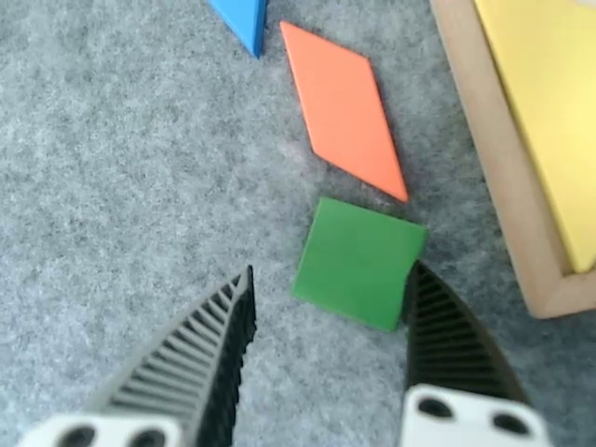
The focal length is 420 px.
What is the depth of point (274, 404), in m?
0.151
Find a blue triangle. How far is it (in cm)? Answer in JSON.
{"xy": [240, 18], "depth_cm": 15.0}
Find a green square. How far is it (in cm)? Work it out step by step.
Position in the image: (358, 263)
Endpoints: (345, 316), (376, 212)
Size in the image = √((376 - 345)² + (316 - 212)²) = 109 px
Real size ≈ 3.5 cm
Distance = focal length · real size / size in the image = 420 · 3.5 / 109 = 13.5 cm
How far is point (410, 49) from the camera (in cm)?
14.2
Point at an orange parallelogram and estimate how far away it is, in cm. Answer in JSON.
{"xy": [345, 109], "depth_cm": 13.8}
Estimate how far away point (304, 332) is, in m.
0.149
